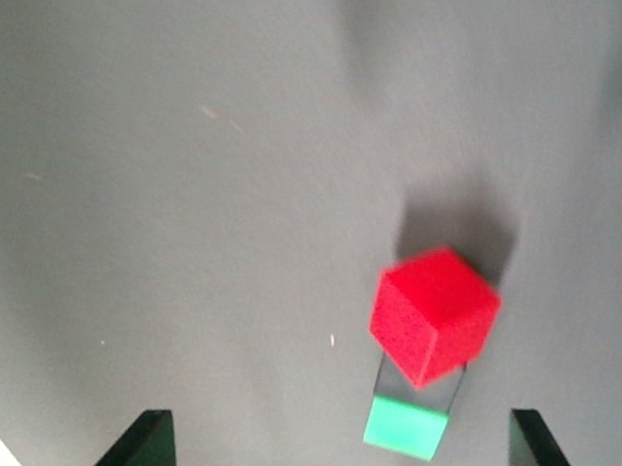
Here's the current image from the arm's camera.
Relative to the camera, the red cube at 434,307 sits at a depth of 0.21 m.
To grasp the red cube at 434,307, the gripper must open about 0.05 m.
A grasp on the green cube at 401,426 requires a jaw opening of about 0.03 m.
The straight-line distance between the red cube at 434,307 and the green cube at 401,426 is 0.08 m.
